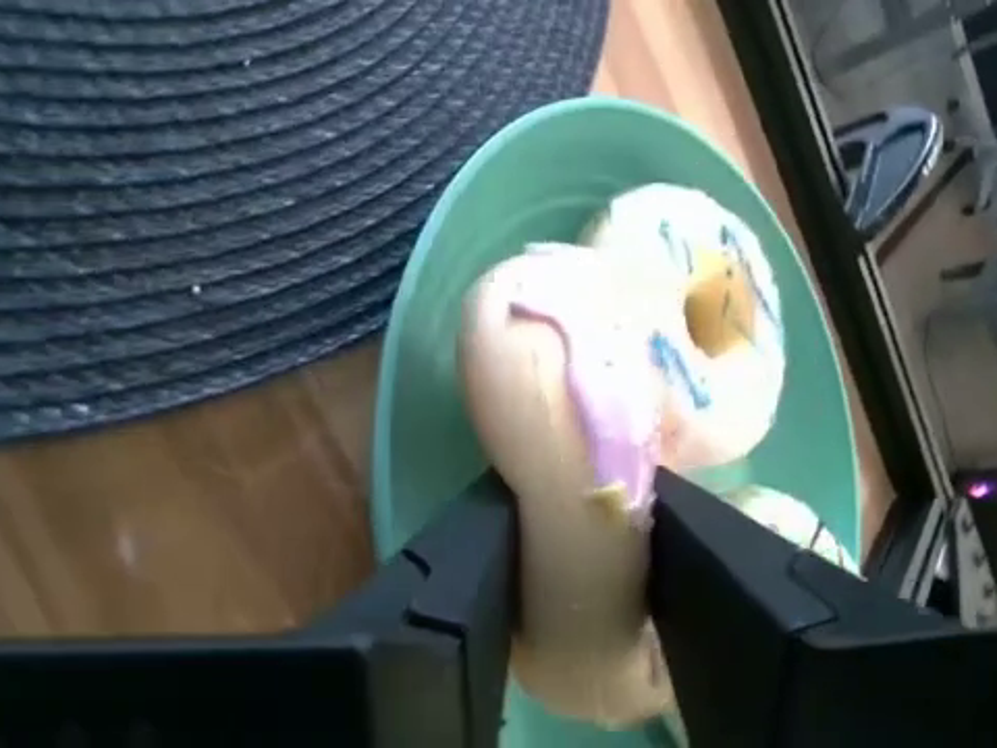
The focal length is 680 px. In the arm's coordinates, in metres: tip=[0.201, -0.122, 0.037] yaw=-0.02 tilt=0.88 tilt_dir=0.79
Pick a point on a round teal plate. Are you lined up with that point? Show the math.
Round teal plate: at (586, 148)
Going straight down, the gripper lands at: (399, 504)
Error right in the picture: about 0.035 m
Error up in the picture: about 0.093 m
Picture right, in the arm's axes = (cos(yaw), sin(yaw)) = (cos(-0.02), sin(-0.02)) = (1.000, -0.020)
Picture up, in the arm's axes = (-sin(yaw), cos(yaw)) = (0.020, 1.000)
Move = error right * picture right + error up * picture up = 0.035 * (1.000, -0.020) + 0.093 * (0.020, 1.000) = (0.037, 0.092) m
Goal = tip + move = (0.201, -0.122) + (0.037, 0.092) = (0.238, -0.030) m
Distance to move = sqrt(0.037^2 + 0.092^2) = 0.099 m
Lined up (within 0.02 m)? 0.099 >= 0.02, so no
